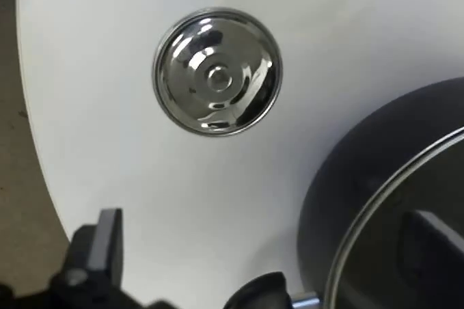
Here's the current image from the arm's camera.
### How wide must the gripper open to fit around the small steel lid at (216, 59)?
(A) 0.094m
(B) 0.325m
(C) 0.602m
(D) 0.175m
(A)

